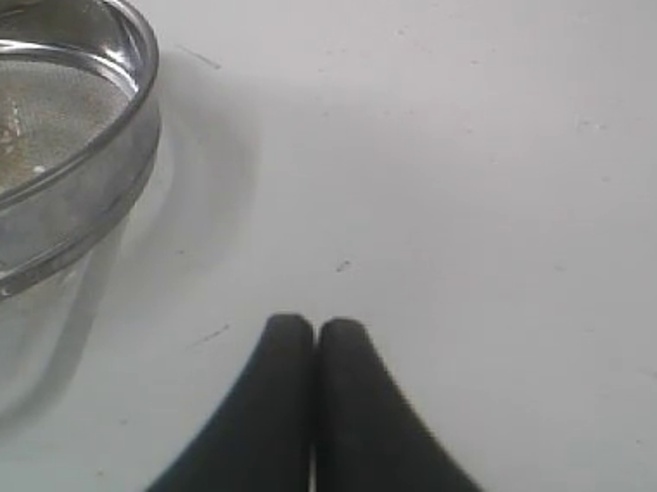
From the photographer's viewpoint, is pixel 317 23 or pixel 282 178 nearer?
pixel 282 178

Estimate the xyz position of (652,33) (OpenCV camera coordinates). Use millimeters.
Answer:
(202, -132, 525)

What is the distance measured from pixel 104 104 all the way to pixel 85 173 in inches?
4.62

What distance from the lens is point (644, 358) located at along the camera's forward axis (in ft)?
1.10

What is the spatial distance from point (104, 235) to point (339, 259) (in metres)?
0.10

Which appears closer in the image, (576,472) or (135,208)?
(576,472)

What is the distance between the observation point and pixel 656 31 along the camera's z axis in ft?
1.73

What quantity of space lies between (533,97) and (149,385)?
0.27 meters

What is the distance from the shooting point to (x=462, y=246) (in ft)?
1.24

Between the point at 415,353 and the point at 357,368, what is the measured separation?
22.9 cm

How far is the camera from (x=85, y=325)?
33.9cm

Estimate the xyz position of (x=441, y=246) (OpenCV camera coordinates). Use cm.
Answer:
(5.0, 0.0, 37.7)

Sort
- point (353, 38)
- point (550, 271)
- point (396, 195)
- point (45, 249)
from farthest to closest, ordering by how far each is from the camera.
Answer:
1. point (353, 38)
2. point (396, 195)
3. point (550, 271)
4. point (45, 249)

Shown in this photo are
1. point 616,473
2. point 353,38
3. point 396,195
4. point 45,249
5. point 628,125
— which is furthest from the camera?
point 353,38

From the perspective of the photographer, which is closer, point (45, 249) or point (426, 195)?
point (45, 249)

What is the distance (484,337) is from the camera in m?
0.34

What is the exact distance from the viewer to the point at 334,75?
48.2cm

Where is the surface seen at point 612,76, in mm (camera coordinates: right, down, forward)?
(163, -97, 486)

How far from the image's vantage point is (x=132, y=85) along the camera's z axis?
42.0 cm

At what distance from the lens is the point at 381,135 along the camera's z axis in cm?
43.9

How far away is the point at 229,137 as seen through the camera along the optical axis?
43.5cm

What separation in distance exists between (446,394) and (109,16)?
24.2 cm
